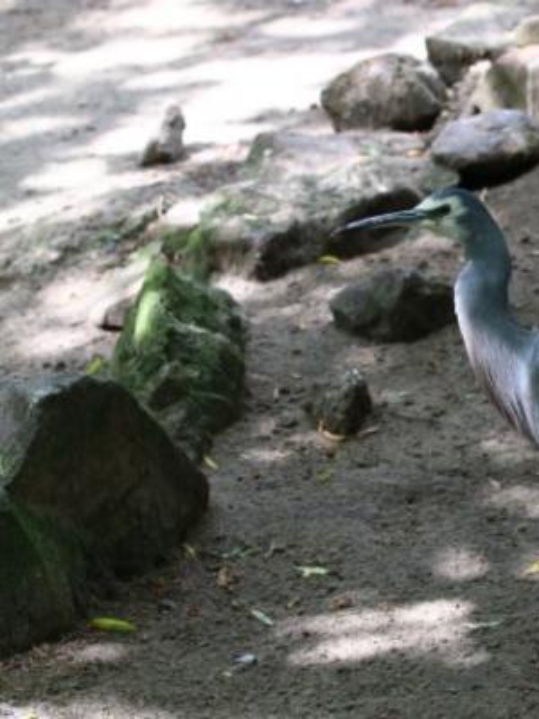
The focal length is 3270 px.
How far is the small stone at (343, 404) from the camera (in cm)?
1289.8
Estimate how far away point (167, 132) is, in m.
18.42
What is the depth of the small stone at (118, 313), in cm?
1511.7
